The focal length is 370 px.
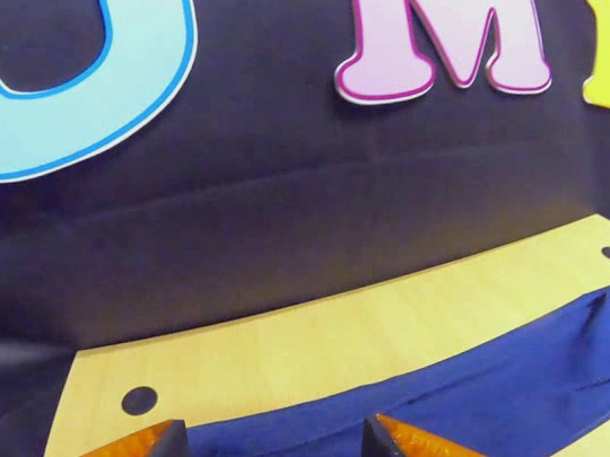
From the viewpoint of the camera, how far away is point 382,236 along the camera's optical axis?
18.02 inches

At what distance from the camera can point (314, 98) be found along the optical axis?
12.18 inches

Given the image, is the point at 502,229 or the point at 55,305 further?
the point at 502,229

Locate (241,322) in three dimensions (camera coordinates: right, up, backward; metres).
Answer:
(-0.093, -0.155, -0.505)

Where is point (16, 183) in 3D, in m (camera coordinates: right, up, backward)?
(-0.258, 0.055, -0.249)

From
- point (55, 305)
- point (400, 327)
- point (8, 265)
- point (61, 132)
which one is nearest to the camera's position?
point (61, 132)

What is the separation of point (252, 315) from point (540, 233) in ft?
1.811

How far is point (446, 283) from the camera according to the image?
1.723 ft

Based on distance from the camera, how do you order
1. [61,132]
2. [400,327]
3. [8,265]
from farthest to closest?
[400,327]
[8,265]
[61,132]

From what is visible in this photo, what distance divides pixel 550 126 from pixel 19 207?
668mm

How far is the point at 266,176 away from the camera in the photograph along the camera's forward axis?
34.5 cm

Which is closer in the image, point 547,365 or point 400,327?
point 547,365

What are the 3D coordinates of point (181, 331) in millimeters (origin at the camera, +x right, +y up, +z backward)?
(-179, -168, -483)

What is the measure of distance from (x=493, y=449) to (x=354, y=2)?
0.487 m

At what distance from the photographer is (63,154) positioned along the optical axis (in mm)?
246

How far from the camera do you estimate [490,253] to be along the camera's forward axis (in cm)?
57.7

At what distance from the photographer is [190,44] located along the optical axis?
24.3cm

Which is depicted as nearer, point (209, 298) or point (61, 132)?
point (61, 132)

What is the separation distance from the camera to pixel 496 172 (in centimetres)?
44.3

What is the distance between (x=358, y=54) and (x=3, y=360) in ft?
2.094

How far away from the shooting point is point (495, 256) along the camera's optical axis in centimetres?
56.7

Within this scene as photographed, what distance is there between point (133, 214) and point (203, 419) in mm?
273

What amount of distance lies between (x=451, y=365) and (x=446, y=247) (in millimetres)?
208
